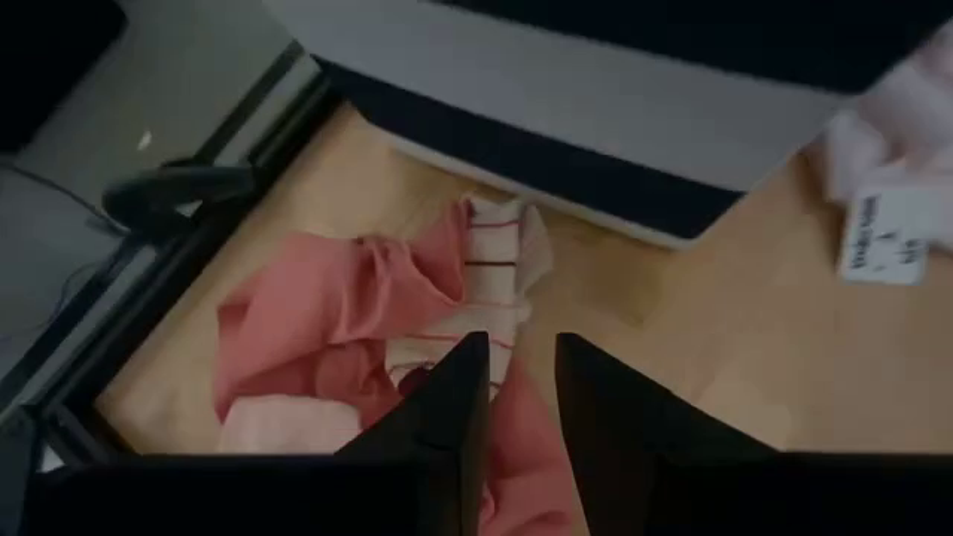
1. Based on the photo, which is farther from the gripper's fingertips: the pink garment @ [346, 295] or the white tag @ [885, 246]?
the white tag
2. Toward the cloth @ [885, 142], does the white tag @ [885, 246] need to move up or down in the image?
up
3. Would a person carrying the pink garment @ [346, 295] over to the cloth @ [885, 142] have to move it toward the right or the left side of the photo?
right
